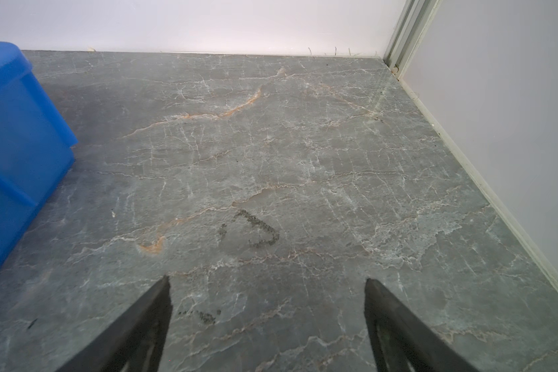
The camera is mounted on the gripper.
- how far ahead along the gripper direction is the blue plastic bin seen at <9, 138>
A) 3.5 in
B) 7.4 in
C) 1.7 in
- A) 3.5 in
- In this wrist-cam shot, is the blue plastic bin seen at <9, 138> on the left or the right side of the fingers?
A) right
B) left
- B) left
